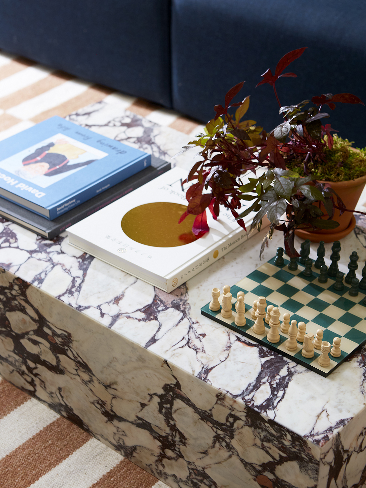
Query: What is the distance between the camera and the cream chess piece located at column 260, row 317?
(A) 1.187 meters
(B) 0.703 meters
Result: (A) 1.187 meters
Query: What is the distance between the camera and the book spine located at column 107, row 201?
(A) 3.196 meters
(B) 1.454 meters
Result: (B) 1.454 meters
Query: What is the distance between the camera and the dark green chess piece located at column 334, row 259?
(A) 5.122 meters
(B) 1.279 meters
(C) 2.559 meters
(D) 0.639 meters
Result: (B) 1.279 meters
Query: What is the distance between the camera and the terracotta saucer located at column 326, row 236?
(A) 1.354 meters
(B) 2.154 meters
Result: (A) 1.354 meters
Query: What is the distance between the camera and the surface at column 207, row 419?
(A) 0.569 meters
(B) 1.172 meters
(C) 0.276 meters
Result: (B) 1.172 meters
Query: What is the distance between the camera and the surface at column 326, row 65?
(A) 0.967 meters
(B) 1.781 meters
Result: (B) 1.781 meters
